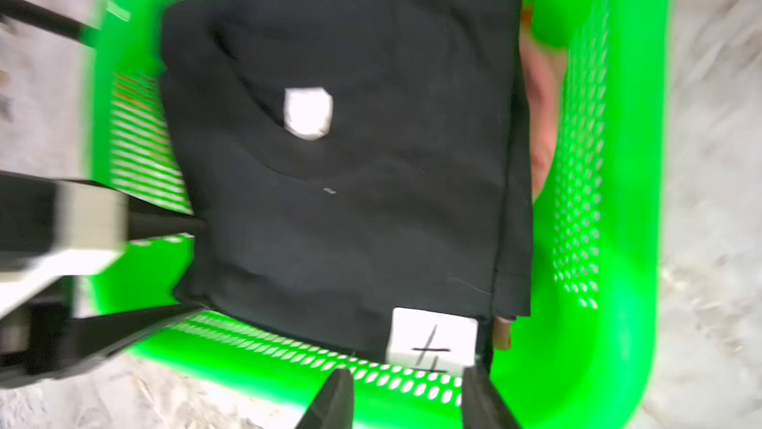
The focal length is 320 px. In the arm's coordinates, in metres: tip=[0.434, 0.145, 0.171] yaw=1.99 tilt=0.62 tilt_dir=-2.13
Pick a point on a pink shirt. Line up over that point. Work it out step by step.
Pink shirt: pixel (543, 115)
Going straight down, the gripper lands at: (470, 306)
Offset right in the image ~ 0.038 m
Offset up in the image ~ 0.100 m
Image right, in the arm's axes = (cos(yaw), sin(yaw)) = (cos(1.99), sin(1.99)) = (-0.407, 0.913)
Image up, in the arm's axes = (-sin(yaw), cos(yaw)) = (-0.913, -0.407)
Move = offset right * image right + offset up * image up = 0.038 * (-0.407, 0.913) + 0.100 * (-0.913, -0.407) = (-0.107, -0.006) m
Target = tip + move = (0.434, 0.145) + (-0.107, -0.006) = (0.327, 0.139) m
Distance to move = sqrt((-0.107)**2 + (-0.006)**2) = 0.107 m
Lined up before moving (within 0.02 m)? 0.107 >= 0.02, so no
